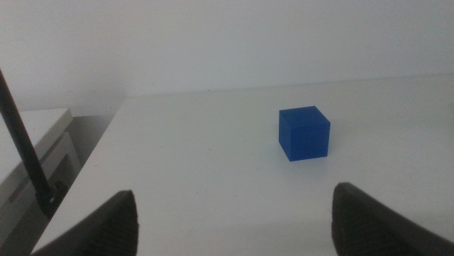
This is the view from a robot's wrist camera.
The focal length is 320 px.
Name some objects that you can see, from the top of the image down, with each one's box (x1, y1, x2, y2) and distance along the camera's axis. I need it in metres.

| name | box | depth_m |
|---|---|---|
| black pole | [0, 70, 67, 218] | 0.429 |
| blue cube | [279, 106, 331, 161] | 0.396 |

